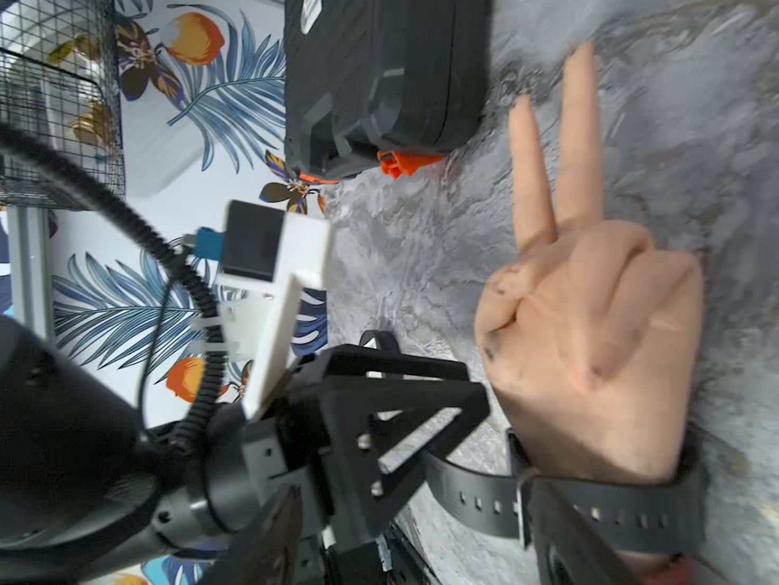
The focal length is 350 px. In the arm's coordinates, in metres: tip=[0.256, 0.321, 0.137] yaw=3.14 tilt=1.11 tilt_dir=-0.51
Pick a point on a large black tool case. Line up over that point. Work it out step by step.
Large black tool case: at (386, 56)
Spot straight below the gripper: (592, 448)
Gap right in the picture ~ -0.124 m
Gap up in the picture ~ 0.195 m
Picture right, in the arm's axes = (cos(yaw), sin(yaw)) = (cos(3.14), sin(3.14)) = (-1.000, 0.002)
Picture up, in the arm's axes = (-sin(yaw), cos(yaw)) = (-0.002, -1.000)
Move = gap right * picture right + gap up * picture up = -0.124 * (-1.000, 0.002) + 0.195 * (-0.002, -1.000) = (0.124, -0.195) m
New position = tip + move = (0.256, 0.321) + (0.124, -0.195) = (0.380, 0.126) m
Distance to move = sqrt(0.124**2 + (-0.195)**2) = 0.231 m
Lined up before the move (within 0.02 m)? 0.231 >= 0.02, so no
